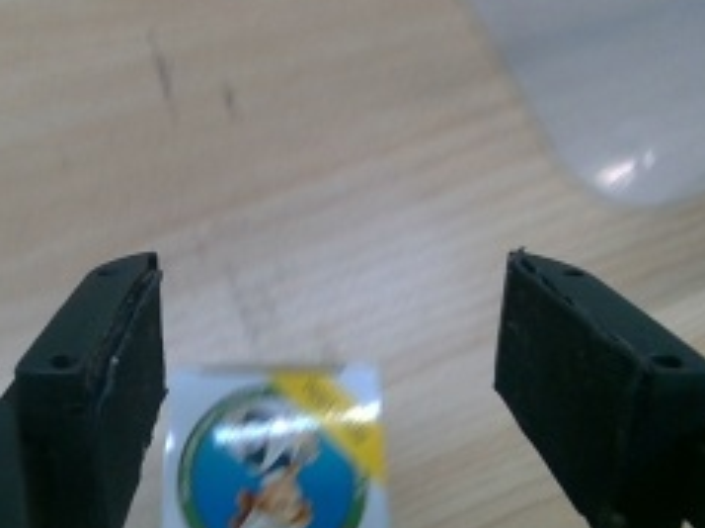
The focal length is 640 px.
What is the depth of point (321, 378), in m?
0.136
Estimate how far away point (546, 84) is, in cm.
23.5
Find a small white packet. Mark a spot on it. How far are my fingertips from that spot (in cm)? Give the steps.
Where the fingertips would meet: at (322, 301), depth ~ 11.2 cm
Small white packet: at (274, 449), depth ~ 12.9 cm
Forward = object depth - fingertip depth = 12.9 - 11.2 = 1.7 cm
Right of the fingertips ~ -0.8 cm
Down from the fingertips ~ 3.1 cm
Straight-line distance = sqrt(forward**2 + right**2 + down**2) = sqrt(1.7**2 + (-0.8)**2 + 3.1**2) = 3.6 cm
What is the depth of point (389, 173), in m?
0.222
